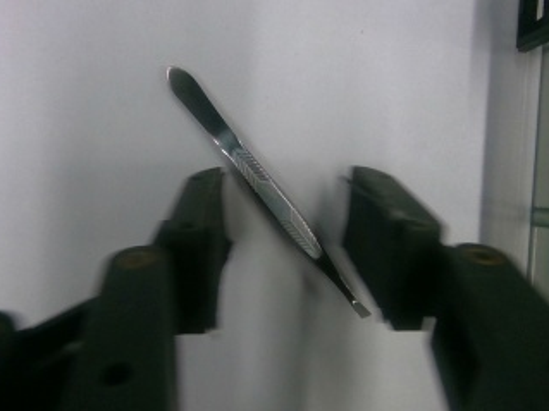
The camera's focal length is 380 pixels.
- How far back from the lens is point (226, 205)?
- 4.3 in.
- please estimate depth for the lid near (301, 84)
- Not in frame.
